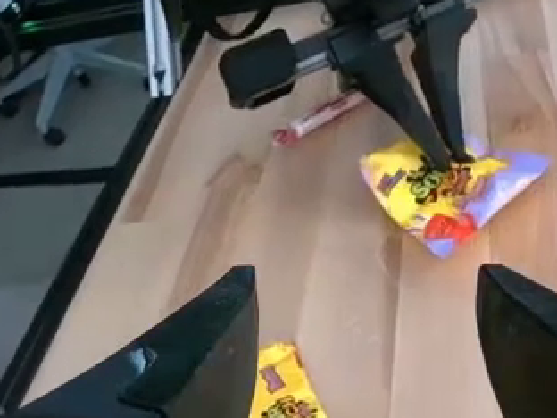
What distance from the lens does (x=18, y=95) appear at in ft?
7.86

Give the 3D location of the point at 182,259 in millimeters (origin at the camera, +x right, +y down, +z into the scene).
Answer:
(-53, 28, 334)

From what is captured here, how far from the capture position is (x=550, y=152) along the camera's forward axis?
0.30 metres

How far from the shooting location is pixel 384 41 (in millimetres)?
284

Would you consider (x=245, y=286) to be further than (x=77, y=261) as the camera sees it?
No

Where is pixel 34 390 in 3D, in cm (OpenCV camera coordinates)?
(-12.2, 9.1, 30.5)

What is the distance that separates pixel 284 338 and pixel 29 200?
1.81 meters

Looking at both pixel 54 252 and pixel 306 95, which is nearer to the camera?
pixel 306 95

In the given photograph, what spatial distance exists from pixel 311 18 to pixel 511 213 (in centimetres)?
26.2

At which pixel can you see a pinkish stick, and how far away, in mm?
(322, 117), 378 mm

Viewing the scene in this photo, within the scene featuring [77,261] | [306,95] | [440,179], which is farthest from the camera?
[306,95]

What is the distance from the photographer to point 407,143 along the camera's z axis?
323mm

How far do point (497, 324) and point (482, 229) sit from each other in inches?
7.86

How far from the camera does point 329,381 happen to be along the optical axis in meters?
0.26

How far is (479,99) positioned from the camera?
1.134ft

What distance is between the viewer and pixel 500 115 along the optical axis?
0.33 m

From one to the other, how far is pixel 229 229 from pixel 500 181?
0.15 metres

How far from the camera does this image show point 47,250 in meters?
1.71
